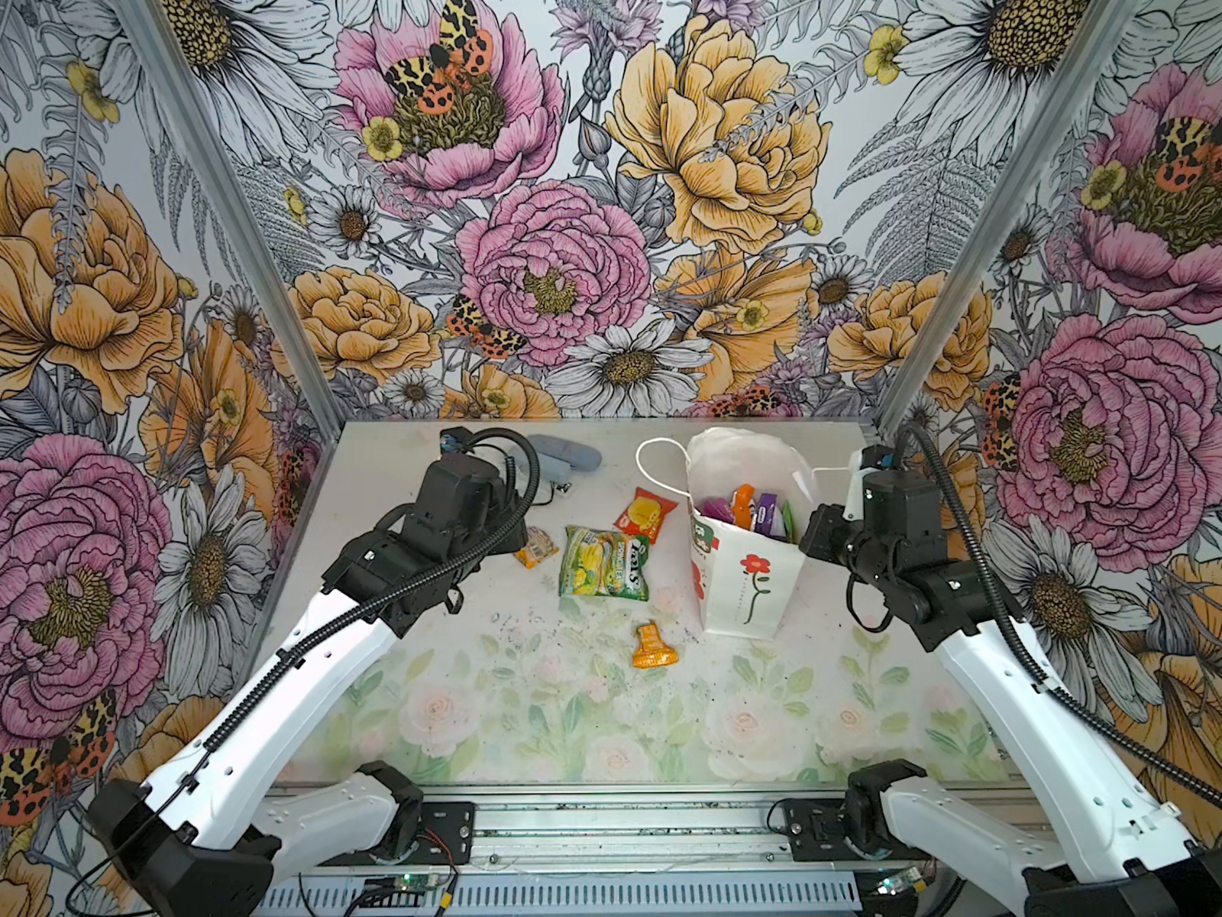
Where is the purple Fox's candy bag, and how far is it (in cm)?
(764, 510), 85.7 cm
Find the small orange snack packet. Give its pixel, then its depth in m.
(652, 652), 0.900 m
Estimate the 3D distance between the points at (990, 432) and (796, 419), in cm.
38.2
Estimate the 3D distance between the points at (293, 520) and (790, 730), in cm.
94.1
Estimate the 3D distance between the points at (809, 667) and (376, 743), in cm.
65.7
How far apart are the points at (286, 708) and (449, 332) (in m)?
0.805
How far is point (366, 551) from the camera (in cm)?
48.7
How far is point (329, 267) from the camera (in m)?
0.987
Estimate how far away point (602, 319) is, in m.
1.079
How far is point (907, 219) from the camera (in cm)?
94.9
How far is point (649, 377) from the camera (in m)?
1.191
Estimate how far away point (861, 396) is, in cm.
124.5
